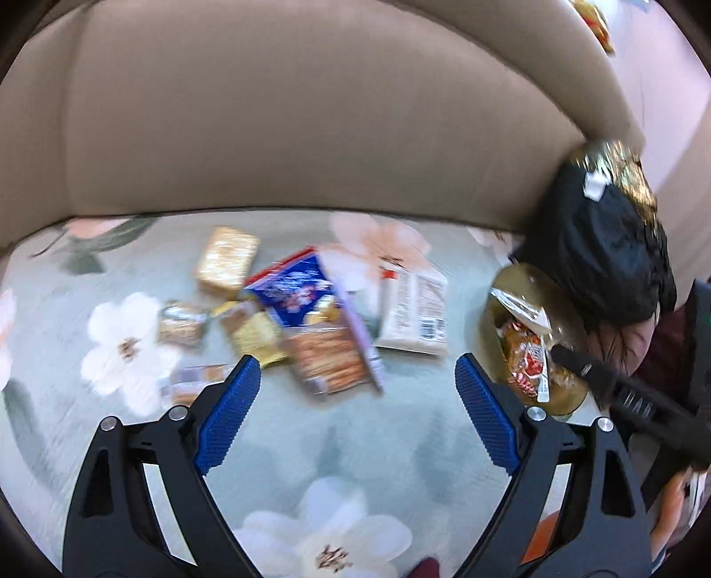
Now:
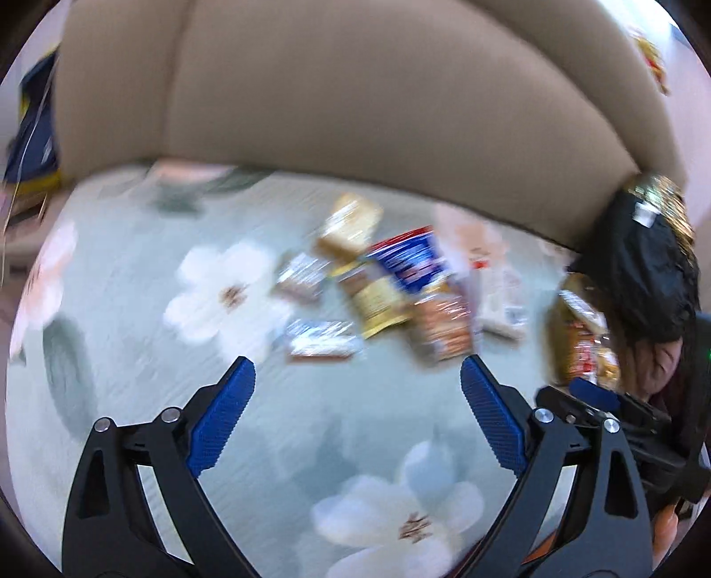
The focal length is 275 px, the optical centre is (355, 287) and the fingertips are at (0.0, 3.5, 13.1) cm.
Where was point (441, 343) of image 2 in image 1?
[322, 379]
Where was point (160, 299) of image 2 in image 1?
[77, 356]
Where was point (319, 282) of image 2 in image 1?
[199, 325]
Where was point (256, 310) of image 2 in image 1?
[148, 359]
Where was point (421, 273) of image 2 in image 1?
[302, 302]
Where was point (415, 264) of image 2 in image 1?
[295, 292]
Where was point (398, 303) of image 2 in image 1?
[275, 340]
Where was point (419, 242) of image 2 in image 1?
[301, 267]
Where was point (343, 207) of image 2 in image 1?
[216, 243]
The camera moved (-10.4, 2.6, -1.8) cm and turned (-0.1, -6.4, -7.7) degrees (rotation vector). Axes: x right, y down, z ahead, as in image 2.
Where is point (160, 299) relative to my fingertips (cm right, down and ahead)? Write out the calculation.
Same point in image 1: (77, 356)
Lens distortion: too large to triangulate
Estimated depth ≈ 23.7 cm
Right of the camera ≈ -20.6 cm
Down from the camera ≈ 1.3 cm
From the fingertips = (right, down, depth) − fingertips = (-20.6, 1.3, 23.7) − (0.0, 3.5, 13.1) = (-20.6, -2.2, 10.6) cm
Between the fingers? no
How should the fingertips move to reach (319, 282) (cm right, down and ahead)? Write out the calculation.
Same point in image 1: (199, 325)
Lens distortion: too large to triangulate
Estimated depth ≈ 29.8 cm
Right of the camera = (x − centre x) × depth ÷ focal length = (319 − 355) × 29.8 ÷ 275 = -3.9 cm
Down from the camera = (y − centre y) × depth ÷ focal length = (282 − 287) × 29.8 ÷ 275 = -0.5 cm
From the fingertips = (right, down, depth) − fingertips = (-3.9, -0.5, 29.8) − (0.0, 3.5, 13.1) = (-3.9, -4.0, 16.7) cm
Between the fingers? no
